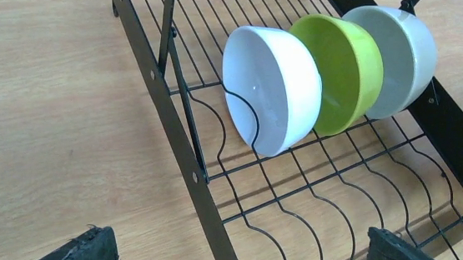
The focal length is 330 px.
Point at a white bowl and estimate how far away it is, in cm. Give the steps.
Location: (403, 38)
Endpoints: (383, 7), (407, 105)
Apparent size = √((407 − 383)² + (105 − 7)²) = 101 px
Real size ≈ 9.4 cm
Depth = focal length × real size ÷ apparent size = 330 × 9.4 ÷ 101 = 30.7 cm
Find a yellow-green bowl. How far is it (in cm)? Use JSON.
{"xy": [353, 86], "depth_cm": 26.8}
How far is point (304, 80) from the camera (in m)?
0.240
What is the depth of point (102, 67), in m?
0.326
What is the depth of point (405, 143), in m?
0.361
